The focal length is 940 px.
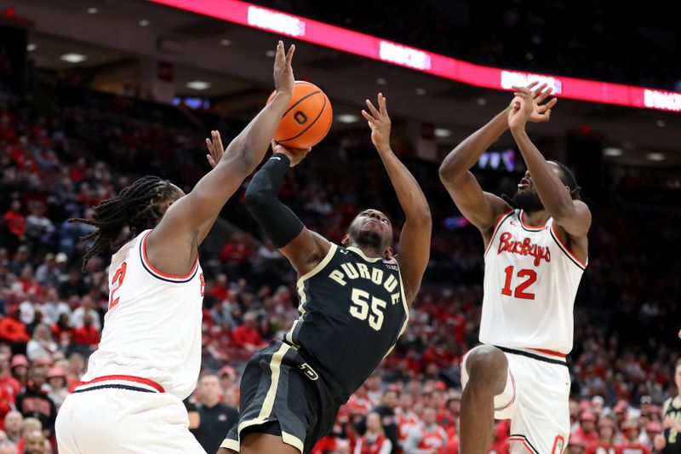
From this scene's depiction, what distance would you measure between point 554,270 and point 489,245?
0.47 meters

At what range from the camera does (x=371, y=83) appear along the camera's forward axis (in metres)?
28.5

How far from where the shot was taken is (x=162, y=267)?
13.5ft

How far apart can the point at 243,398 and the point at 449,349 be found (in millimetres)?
13632

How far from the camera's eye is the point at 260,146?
169 inches

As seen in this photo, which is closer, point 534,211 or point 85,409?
point 85,409

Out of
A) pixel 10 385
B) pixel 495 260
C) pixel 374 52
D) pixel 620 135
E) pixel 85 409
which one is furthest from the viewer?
pixel 620 135

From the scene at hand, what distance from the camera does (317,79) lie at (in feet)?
90.2

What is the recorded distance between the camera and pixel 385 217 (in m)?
5.33

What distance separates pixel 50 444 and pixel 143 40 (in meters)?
16.8

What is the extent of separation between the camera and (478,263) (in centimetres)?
2359

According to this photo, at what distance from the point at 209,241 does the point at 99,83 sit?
10.0 metres

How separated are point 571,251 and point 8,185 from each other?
39.9 feet

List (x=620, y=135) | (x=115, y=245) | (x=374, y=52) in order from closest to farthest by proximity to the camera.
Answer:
1. (x=115, y=245)
2. (x=374, y=52)
3. (x=620, y=135)

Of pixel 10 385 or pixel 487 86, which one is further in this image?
pixel 487 86

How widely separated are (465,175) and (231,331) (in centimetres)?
937

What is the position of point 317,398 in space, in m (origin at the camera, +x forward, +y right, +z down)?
(4.75, -0.12, 0.86)

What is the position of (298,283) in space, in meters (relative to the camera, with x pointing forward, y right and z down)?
(5.04, -0.22, 0.30)

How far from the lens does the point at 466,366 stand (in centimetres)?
534

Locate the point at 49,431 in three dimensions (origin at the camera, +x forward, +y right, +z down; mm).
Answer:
(9875, -3040, 2136)

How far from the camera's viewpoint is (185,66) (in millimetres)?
26203

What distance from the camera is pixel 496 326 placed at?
18.5ft

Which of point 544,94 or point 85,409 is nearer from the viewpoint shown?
point 85,409
